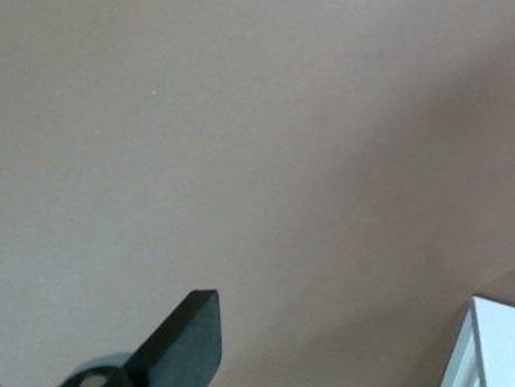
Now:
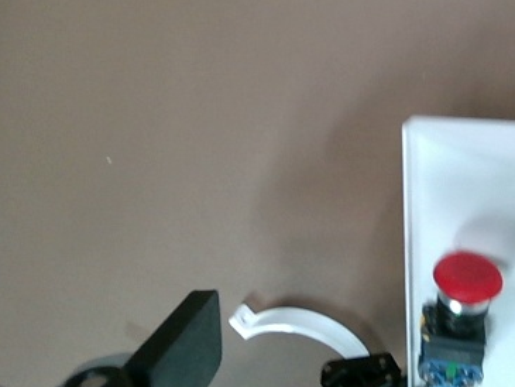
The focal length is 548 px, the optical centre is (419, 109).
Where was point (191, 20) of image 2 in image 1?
[16, 167]
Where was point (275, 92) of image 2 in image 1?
[86, 246]
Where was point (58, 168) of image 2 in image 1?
out of view
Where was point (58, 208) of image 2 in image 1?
out of view
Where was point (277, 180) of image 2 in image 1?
[67, 320]
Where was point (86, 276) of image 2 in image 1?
out of view
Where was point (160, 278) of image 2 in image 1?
out of view
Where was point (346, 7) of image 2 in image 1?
[170, 194]
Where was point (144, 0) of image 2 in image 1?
out of view
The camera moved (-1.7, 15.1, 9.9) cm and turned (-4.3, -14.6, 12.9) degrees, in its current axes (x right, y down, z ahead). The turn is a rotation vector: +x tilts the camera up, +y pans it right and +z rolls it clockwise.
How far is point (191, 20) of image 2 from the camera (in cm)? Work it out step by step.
Same point in image 1: (16, 167)
Lens distortion: too large to triangulate
Estimated depth ≈ 45.9 cm
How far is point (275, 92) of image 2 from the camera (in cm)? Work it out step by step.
Same point in image 1: (86, 246)
Lens distortion: small
With the camera's turn undone = (86, 246) rotated by (4.3, 14.6, -12.9) degrees = (286, 239)
Shift in y = 239 - 92 = 147 px
Pixels from centre = 239 - 109 = 130 px
Depth = (focal length · move down - pixels from centre · move ahead) / shift = (548 · 15.1 - 130 · 9.9) / 147 = (8274.8 - 1287) / 147 = 6987.8 / 147 = 47.5 cm
